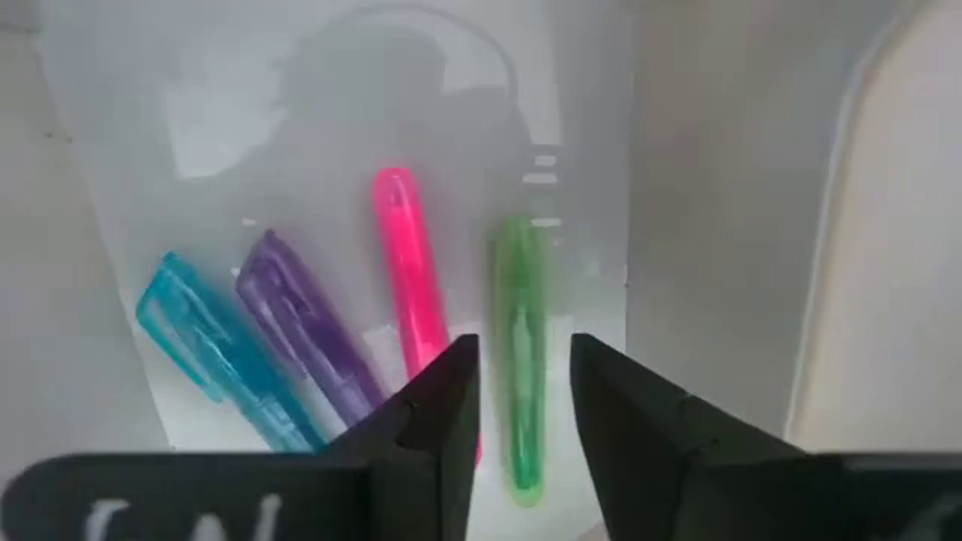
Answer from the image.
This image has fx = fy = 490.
> To reach the green marker @ (519, 248), which way would the blue marker @ (188, 320) need to slide across the image, right or left?
right
> The green marker @ (519, 248) is the target. Which way does the purple marker @ (286, 301) have to move in the image to reach it, right or left?
right
> The pink marker @ (423, 325) stays put; if you carried the blue marker @ (188, 320) there, would you move it right or left across the image?
right
> Is the green marker @ (519, 248) wider than a width of 30 mm?
no
